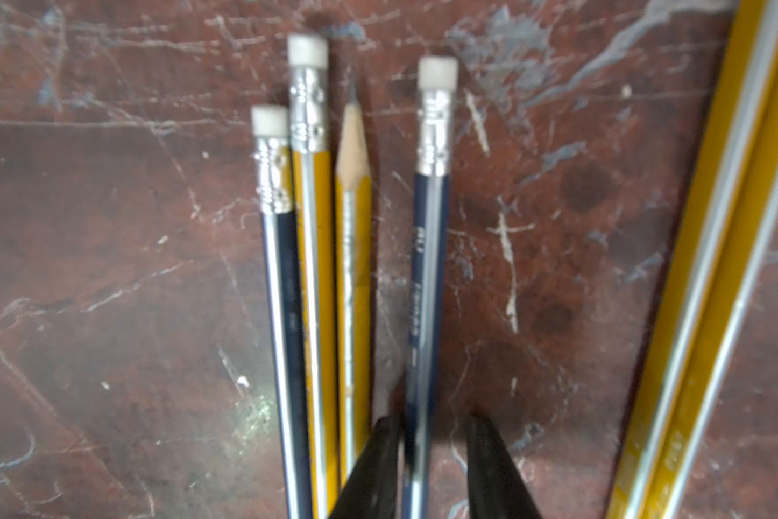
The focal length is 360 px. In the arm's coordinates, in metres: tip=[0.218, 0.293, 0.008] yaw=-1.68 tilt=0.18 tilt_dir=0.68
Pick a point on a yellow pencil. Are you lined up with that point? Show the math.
Yellow pencil: pixel (352, 158)
Spot straight below the gripper: (434, 431)
Error right in the picture ≈ -0.016 m
Error up in the picture ≈ 0.068 m
Picture right, in the arm's axes = (cos(yaw), sin(yaw)) = (cos(-1.68), sin(-1.68)) = (-0.109, -0.994)
Picture up, in the arm's axes = (-sin(yaw), cos(yaw)) = (0.994, -0.109)
Move = error right · picture right + error up · picture up = -0.016 · (-0.109, -0.994) + 0.068 · (0.994, -0.109) = (0.069, 0.008) m
New position = tip + move = (0.218, 0.293) + (0.069, 0.008) = (0.287, 0.301) m
Distance to move = √(0.069² + 0.008²) = 0.069 m
Lined up (within 0.02 m)? 0.069 ≥ 0.02, so no
